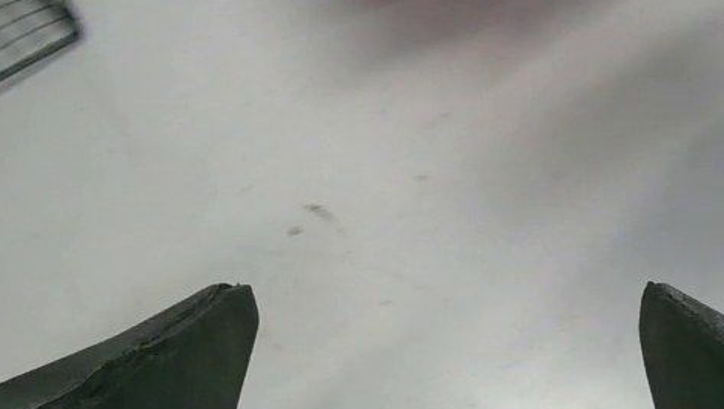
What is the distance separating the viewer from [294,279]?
1.097 feet

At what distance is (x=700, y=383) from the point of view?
0.106 metres

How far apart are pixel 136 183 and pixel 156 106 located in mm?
49

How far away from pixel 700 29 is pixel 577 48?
0.269 ft

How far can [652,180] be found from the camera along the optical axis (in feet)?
1.137

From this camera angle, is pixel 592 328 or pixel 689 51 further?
pixel 689 51

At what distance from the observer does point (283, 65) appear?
39.8 centimetres

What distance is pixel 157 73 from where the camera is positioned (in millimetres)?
400

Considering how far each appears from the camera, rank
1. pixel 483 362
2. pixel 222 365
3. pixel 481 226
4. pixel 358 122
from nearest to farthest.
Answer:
pixel 222 365 < pixel 483 362 < pixel 481 226 < pixel 358 122

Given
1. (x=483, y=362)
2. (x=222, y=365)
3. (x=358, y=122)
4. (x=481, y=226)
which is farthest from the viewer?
(x=358, y=122)

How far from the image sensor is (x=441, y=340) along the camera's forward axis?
314 mm

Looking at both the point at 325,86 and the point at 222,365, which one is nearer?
the point at 222,365

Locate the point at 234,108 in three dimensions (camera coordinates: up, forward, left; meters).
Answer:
(0.053, 0.385, 0.069)

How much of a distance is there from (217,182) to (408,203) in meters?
0.101

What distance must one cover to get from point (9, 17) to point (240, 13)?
0.439 feet

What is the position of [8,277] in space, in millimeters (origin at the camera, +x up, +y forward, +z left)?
(-36, 346, 169)

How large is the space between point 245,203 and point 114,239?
0.066m

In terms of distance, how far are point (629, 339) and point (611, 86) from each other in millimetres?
153

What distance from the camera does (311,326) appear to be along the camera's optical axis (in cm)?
32.2

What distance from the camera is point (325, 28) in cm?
41.0

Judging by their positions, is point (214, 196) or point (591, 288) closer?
point (591, 288)

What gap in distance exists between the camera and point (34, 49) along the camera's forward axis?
411 mm

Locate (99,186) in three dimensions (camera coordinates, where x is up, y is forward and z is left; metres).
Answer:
(0.009, 0.366, 0.135)
